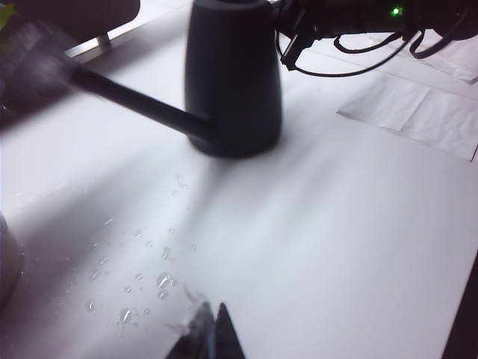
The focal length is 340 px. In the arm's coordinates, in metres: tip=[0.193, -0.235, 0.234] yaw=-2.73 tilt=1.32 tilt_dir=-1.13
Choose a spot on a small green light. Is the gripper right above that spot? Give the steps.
Small green light: pixel (395, 11)
Spot straight below the gripper: below the picture
Error right in the picture ~ 0.153 m
Error up in the picture ~ 0.329 m
Picture right, in the arm's axes = (cos(yaw), sin(yaw)) = (cos(-2.73), sin(-2.73)) = (-0.916, -0.400)
Picture up, in the arm's axes = (-sin(yaw), cos(yaw)) = (0.400, -0.916)
Move = error right * picture right + error up * picture up = 0.153 * (-0.916, -0.400) + 0.329 * (0.400, -0.916) = (-0.009, -0.363) m
Goal = tip + move = (0.193, -0.235) + (-0.009, -0.363) = (0.184, -0.598) m
Distance to move = sqrt((-0.009)**2 + (-0.363)**2) = 0.363 m
Lined up (within 0.02 m)? 0.363 >= 0.02, so no
